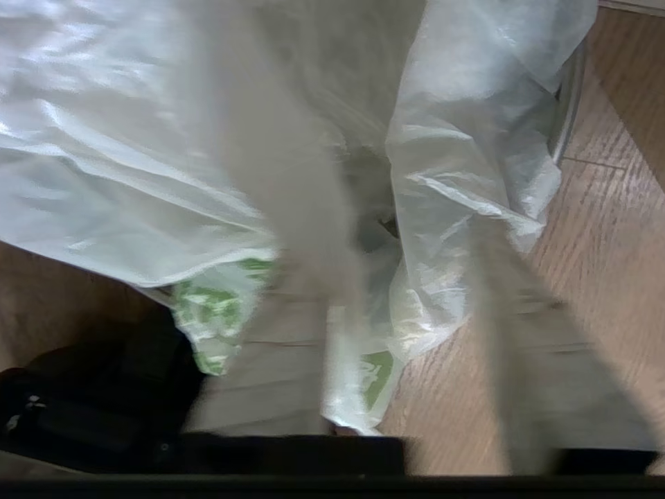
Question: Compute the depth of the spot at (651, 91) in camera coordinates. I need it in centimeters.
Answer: Around 36.4 centimeters

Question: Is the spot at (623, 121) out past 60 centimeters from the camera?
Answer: No

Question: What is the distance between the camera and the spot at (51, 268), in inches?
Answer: Around 25.9 inches

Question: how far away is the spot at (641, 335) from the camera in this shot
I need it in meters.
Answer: Around 0.481 meters

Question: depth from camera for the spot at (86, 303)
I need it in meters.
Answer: Around 0.676 meters

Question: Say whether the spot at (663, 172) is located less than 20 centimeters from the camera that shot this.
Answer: No

